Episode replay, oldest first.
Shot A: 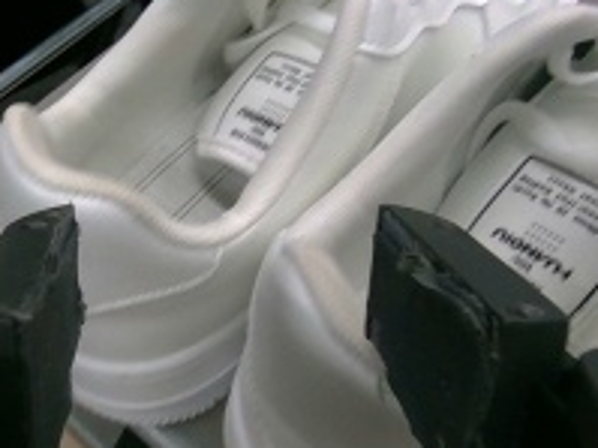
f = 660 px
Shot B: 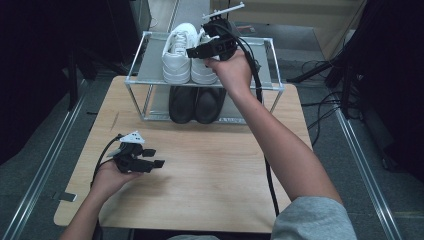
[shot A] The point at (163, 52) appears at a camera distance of 20.7 centimetres.
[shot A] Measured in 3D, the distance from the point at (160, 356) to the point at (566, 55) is 14.2 centimetres.
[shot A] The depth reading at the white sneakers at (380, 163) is 17.2 centimetres.
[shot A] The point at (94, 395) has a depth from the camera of 19.0 centimetres.
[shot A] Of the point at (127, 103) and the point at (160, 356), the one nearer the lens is the point at (160, 356).
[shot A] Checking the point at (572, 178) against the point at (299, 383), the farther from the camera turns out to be the point at (572, 178).
